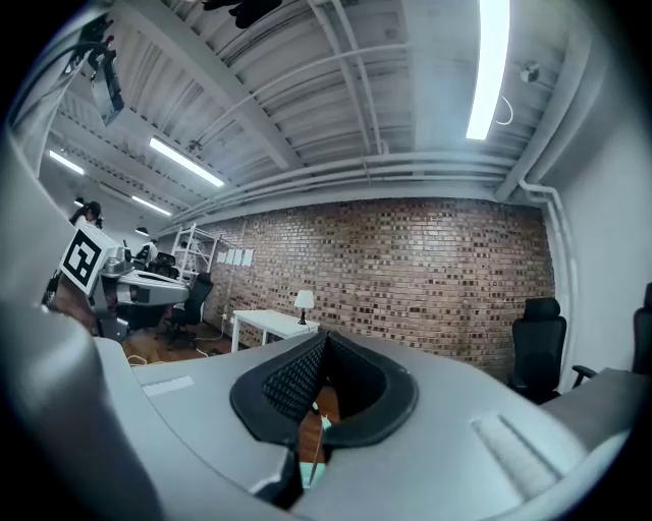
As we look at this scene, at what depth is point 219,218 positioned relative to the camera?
3.379 metres

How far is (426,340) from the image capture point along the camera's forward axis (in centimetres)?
129.9

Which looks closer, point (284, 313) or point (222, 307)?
point (284, 313)

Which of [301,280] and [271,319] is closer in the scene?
[271,319]

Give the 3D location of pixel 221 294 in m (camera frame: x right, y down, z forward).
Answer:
(-2.030, 0.698, 2.618)

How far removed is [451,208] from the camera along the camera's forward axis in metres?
1.492

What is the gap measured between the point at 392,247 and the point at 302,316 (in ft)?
4.177

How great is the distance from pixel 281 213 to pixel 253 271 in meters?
1.085

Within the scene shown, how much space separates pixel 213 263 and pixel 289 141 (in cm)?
289.1

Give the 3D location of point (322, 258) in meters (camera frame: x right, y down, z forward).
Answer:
(-0.048, 0.003, 1.974)

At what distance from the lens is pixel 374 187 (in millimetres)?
1945

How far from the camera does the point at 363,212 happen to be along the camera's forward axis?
75.85 inches

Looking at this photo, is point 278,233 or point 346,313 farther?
point 278,233

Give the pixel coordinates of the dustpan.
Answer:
(312,469)

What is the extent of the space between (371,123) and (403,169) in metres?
0.662

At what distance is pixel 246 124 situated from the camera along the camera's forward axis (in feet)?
4.244

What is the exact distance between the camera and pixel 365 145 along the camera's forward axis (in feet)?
4.736

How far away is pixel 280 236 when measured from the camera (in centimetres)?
235.4
